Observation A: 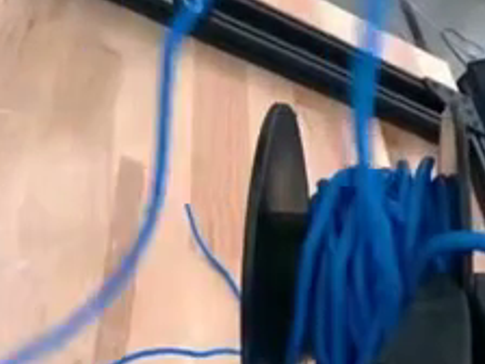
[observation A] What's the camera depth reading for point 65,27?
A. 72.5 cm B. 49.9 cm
B.
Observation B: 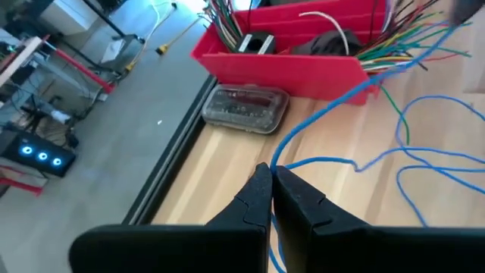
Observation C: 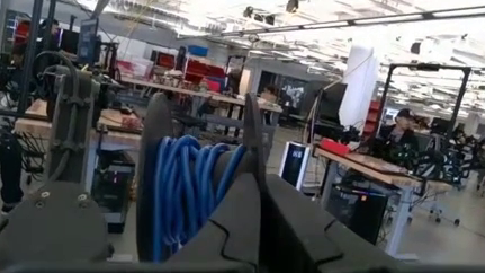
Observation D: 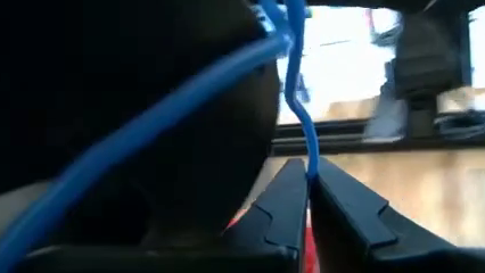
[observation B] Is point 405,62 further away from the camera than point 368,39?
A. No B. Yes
A.
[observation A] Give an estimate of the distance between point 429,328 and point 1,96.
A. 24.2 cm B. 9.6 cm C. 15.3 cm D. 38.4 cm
D.
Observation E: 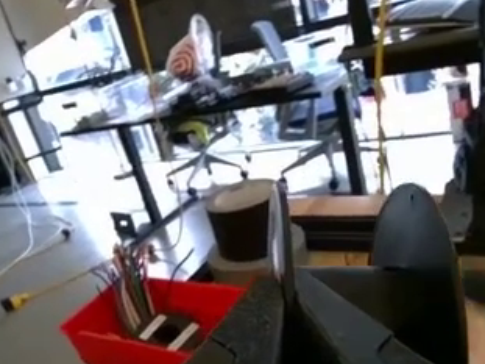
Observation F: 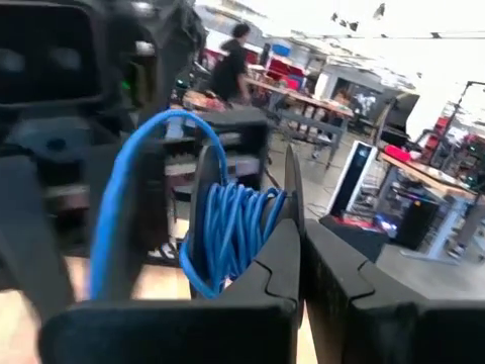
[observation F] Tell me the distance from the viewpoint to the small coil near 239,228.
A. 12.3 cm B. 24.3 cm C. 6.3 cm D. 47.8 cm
A.
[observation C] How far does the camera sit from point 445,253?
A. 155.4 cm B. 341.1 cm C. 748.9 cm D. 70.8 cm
B.
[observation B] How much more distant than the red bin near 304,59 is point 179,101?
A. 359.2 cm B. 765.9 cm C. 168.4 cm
C.
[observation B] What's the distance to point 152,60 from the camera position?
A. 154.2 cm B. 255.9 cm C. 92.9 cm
B.
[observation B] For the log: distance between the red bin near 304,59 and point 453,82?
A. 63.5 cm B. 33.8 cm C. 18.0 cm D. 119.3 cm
C.
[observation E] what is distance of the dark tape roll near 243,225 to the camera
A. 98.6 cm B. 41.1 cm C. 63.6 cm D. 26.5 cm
C.
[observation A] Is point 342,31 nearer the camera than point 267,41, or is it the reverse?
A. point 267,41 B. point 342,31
A.
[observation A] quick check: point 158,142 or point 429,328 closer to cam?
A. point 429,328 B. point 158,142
A.
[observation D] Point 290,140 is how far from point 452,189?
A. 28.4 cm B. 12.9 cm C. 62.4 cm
A.
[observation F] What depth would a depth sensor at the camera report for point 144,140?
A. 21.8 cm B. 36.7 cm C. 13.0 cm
C.
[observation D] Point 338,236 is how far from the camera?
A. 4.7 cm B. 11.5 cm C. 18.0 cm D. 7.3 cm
D.
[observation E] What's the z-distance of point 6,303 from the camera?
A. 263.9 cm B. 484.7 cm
A.
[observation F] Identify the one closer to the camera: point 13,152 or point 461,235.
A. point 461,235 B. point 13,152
B.
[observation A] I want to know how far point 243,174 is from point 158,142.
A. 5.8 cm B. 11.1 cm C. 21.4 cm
A.
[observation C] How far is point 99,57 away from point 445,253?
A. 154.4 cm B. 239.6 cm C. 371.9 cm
C.
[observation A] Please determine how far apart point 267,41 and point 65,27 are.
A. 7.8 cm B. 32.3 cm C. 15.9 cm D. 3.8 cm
C.
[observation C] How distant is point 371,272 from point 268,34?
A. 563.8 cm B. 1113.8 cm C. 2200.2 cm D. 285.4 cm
A.
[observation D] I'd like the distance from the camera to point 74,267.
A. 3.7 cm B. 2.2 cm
A.
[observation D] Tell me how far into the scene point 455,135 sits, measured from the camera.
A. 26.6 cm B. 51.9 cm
B.
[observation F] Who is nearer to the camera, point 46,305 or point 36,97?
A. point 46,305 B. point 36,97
A.
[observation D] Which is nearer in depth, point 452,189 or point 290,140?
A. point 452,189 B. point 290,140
A.
